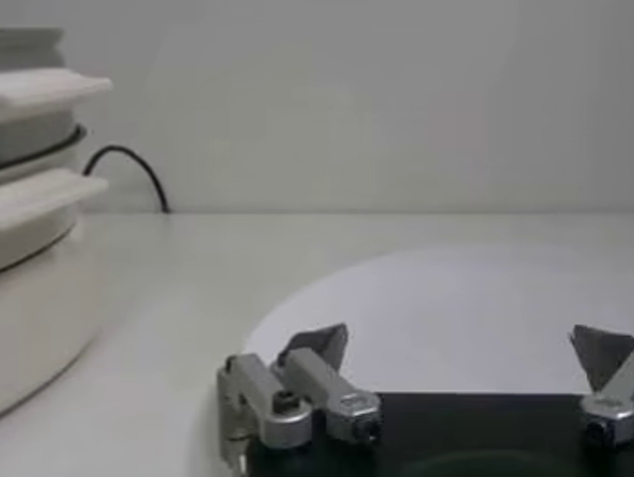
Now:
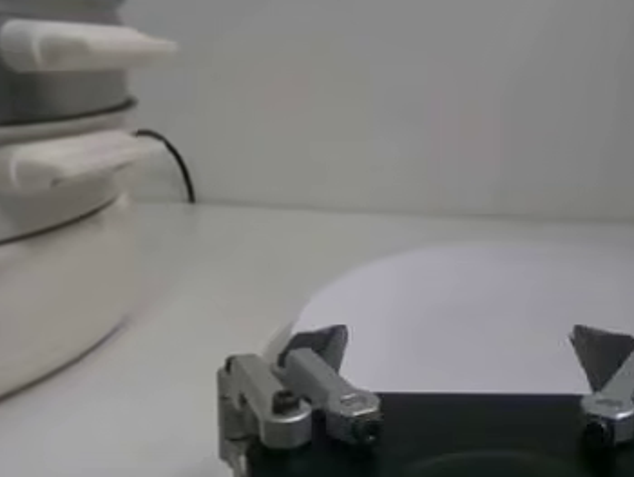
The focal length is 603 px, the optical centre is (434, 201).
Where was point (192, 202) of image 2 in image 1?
[166, 212]
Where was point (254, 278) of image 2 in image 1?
[218, 293]
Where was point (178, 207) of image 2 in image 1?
[150, 218]
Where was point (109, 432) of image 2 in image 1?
[63, 466]
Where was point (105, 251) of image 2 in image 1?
[59, 285]
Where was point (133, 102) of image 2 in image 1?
[82, 133]
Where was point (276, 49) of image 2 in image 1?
[236, 59]
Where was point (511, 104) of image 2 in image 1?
[472, 103]
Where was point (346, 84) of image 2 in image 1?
[308, 90]
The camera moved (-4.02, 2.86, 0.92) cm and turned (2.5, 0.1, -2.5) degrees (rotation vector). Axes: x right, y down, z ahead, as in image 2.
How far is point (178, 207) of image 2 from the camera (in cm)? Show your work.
In image 1: (150, 218)
Lens distortion: small
Without the rotation = (150, 218) rotated by (-2.5, -0.1, 2.5) degrees = (147, 232)
Parallax in x = 147 − 178 = -31 px
Pixels from centre = 147 − 434 = -287 px
Depth = (focal length × move right − pixels from centre × move ahead) / parallax = (603 × (-4.02) − (-287) × 0.92) / (-31) = (-2424.06 − (-264.04)) / (-31) = -2160.02 / (-31) = 69.7 cm
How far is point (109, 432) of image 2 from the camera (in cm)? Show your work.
In image 1: (63, 466)
Lens distortion: small
Without the rotation = (63, 466) rotated by (-2.5, -0.1, 2.5) degrees = (42, 481)
Parallax in x = 42 − 109 = -67 px
Pixels from centre = 42 − 434 = -392 px
Depth = (focal length × move right − pixels from centre × move ahead) / parallax = (603 × (-4.02) − (-392) × 0.92) / (-67) = (-2424.06 − (-360.64)) / (-67) = -2063.42 / (-67) = 30.8 cm
